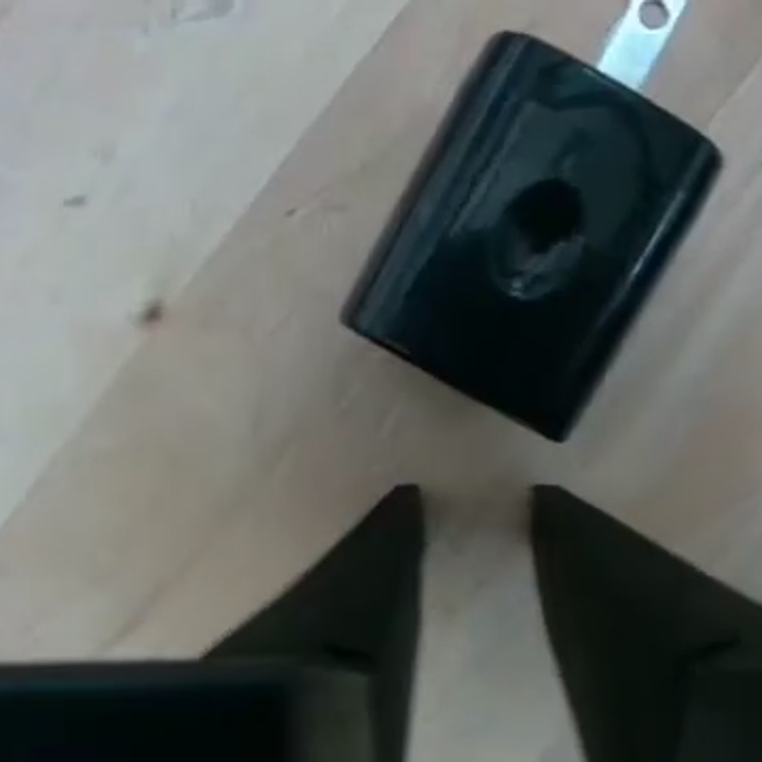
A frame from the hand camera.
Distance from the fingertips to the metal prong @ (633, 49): 76 mm.
